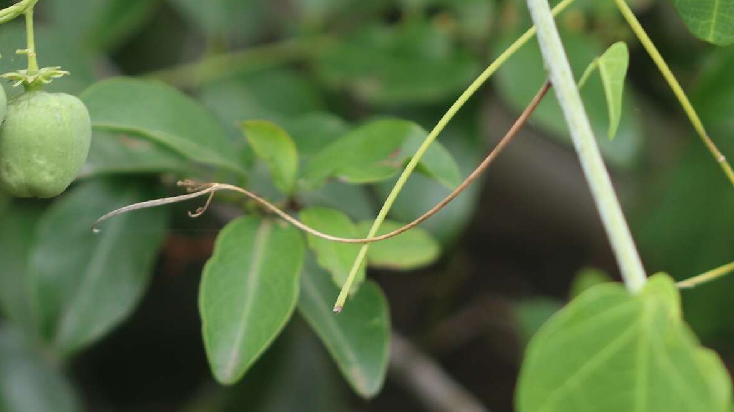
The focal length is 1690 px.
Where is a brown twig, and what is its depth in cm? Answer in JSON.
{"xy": [306, 228], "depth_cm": 44.6}
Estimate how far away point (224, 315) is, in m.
0.463
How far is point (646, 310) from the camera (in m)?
0.366
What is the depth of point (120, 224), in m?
0.575
